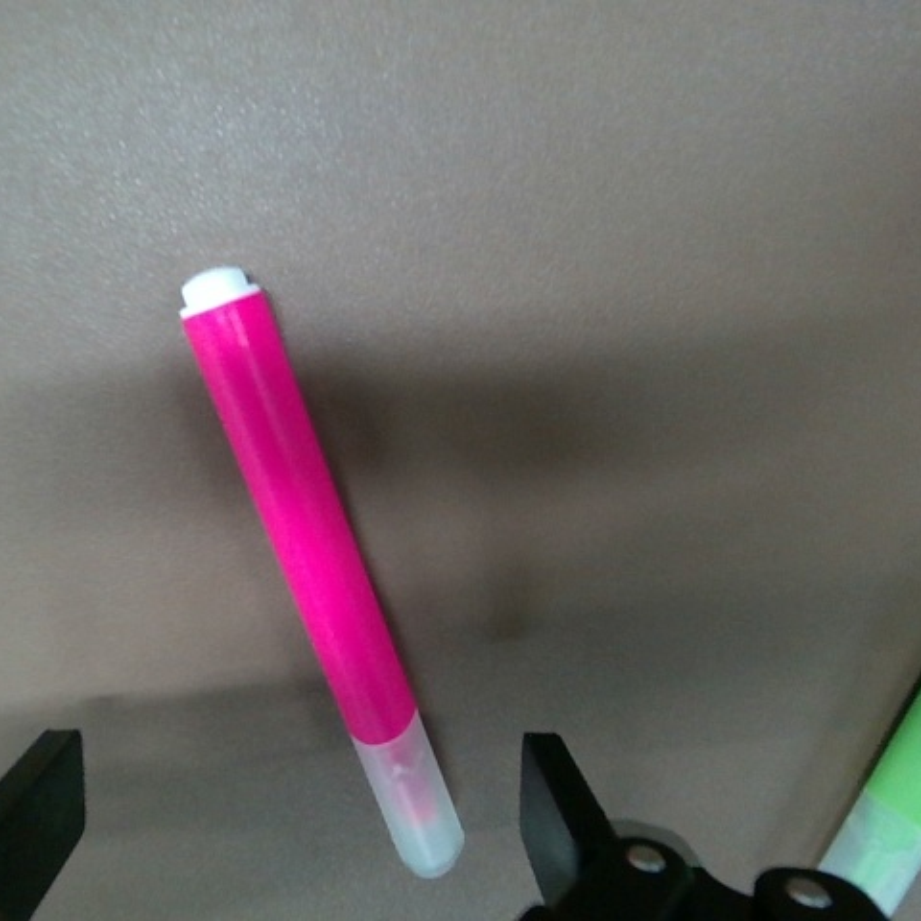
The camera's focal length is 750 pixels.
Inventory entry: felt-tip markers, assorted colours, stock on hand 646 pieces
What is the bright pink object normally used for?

It is normally used for writing, drawing or colouring.

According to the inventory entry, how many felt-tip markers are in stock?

646 pieces

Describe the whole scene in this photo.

A bright pink marker with a translucent cap and a white end lies diagonally on a plain grey-brown surface. Part of a green item with a translucent end shows at the lower right edge. Black gripper parts reach in along the bottom of the view.

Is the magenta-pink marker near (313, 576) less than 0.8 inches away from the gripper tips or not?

No

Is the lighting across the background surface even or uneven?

Uneven, with soft shadows

